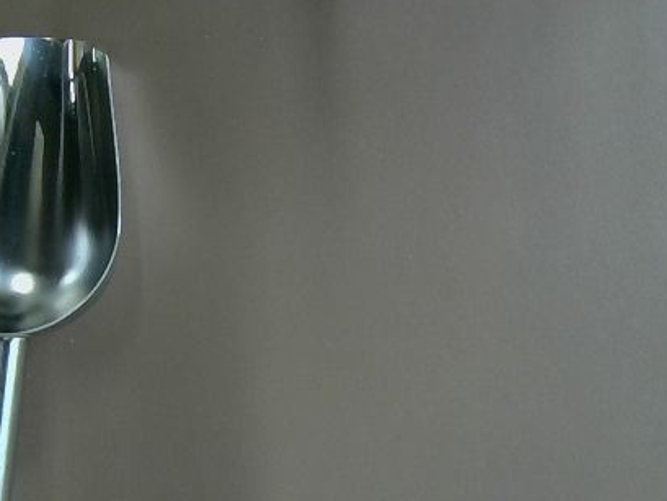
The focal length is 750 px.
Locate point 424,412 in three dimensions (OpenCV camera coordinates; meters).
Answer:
(0.045, 0.080, 0.373)

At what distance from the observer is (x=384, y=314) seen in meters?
0.372

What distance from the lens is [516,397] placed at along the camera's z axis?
1.222 ft

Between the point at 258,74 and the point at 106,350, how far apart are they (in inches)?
6.13

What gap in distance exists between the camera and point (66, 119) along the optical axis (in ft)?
1.166

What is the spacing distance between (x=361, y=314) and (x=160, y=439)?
0.117 m

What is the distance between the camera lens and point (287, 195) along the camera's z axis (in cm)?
37.2

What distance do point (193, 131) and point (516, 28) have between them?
0.547ft

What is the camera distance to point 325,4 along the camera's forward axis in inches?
14.60

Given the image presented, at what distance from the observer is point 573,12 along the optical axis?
1.216 ft

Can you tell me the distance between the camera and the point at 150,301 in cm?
37.3

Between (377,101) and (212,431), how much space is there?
182mm

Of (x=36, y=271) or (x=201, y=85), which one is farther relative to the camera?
(x=201, y=85)

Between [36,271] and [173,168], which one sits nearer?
[36,271]

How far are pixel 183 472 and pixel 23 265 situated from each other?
0.127 metres

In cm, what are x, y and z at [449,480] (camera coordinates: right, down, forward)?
(5.7, 11.3, 37.3)

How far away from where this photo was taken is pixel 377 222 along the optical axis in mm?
372

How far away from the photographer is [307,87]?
14.62 inches

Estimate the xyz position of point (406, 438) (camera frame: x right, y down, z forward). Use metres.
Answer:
(0.036, 0.092, 0.373)
